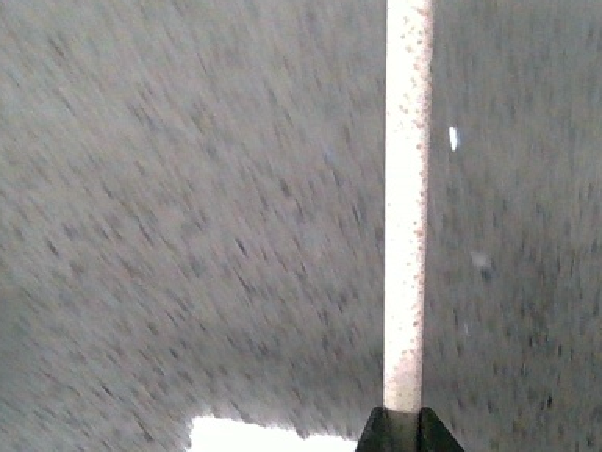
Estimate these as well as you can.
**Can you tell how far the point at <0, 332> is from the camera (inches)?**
Somewhere near 8.2 inches.

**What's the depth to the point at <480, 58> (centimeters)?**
It's 18.3 centimeters away.

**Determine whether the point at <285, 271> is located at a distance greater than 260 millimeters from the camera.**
Nope.

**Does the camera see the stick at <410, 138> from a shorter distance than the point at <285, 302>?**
Yep.

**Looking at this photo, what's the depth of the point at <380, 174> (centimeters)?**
Its depth is about 18.6 centimeters.

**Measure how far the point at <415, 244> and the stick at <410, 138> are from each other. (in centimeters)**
Somewhere around 1.5 centimeters.

